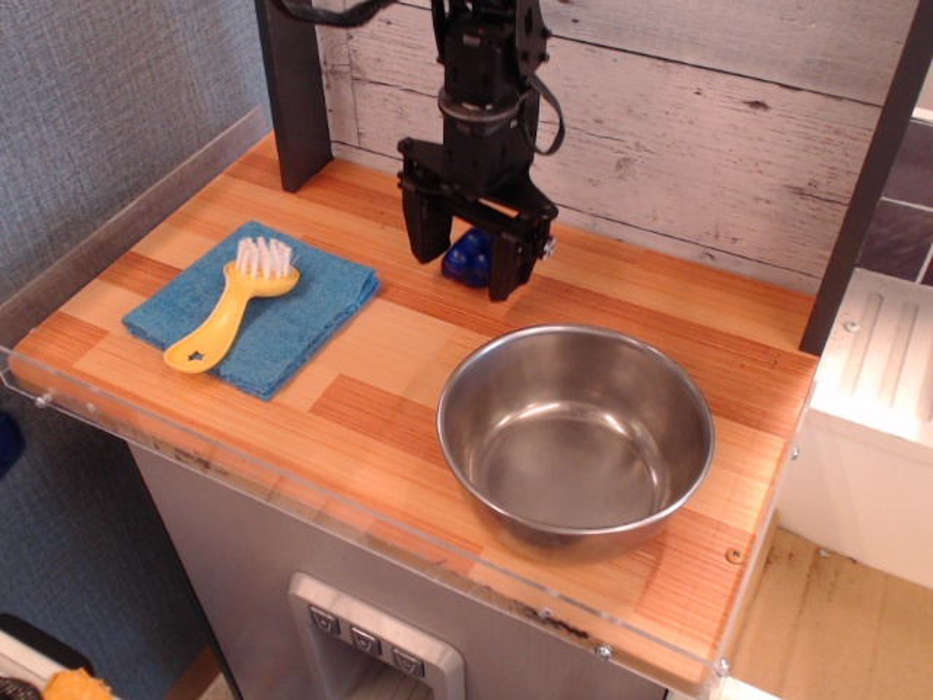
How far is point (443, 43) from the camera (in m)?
0.422
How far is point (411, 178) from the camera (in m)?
0.486
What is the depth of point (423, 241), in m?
0.507
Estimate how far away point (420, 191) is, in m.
0.484
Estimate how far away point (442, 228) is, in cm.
51.7
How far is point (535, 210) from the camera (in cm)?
44.5
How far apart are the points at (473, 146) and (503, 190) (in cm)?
3.0
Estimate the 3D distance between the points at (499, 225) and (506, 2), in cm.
12.0
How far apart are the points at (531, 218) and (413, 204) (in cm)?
7.1
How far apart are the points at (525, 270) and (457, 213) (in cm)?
5.0
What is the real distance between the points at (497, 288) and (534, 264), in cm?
2.5
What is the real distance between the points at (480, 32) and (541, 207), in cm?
9.0
